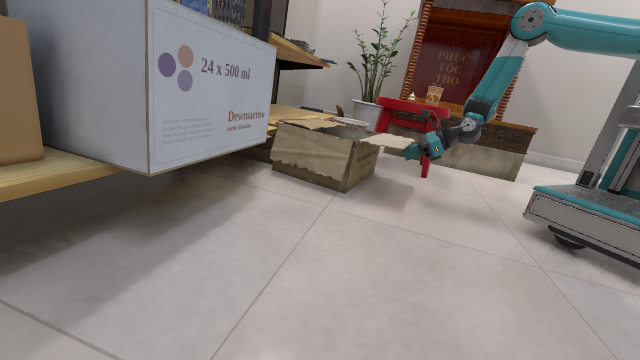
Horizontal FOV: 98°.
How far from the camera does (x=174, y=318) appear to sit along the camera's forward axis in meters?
0.330

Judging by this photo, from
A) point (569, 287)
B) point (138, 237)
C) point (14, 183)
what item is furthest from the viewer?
point (569, 287)

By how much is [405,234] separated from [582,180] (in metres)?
0.670

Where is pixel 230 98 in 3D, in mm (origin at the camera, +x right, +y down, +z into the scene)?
(-170, -155, 530)

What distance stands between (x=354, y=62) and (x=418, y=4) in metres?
0.655

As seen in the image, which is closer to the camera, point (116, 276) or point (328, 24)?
point (116, 276)

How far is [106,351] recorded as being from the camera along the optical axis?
28.1 cm

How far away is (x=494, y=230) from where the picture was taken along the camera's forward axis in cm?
77.4

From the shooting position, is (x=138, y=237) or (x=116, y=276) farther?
(x=138, y=237)

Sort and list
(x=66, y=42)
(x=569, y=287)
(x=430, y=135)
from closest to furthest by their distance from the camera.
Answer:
1. (x=66, y=42)
2. (x=569, y=287)
3. (x=430, y=135)

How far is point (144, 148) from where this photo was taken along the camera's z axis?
1.244ft

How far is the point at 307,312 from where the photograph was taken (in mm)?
375

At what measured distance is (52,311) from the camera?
12.26 inches

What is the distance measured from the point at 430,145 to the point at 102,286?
2.682ft

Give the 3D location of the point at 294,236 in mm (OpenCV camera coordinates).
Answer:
(-51, 113, 556)

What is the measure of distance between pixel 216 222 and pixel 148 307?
0.743 feet

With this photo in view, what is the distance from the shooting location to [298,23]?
2153mm

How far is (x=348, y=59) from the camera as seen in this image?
2.490m

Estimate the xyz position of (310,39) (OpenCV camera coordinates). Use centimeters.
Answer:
(-8.5, -125.6, 248.6)

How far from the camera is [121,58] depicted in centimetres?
35.2

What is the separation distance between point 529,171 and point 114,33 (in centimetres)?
232.2

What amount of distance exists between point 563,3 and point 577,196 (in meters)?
2.148
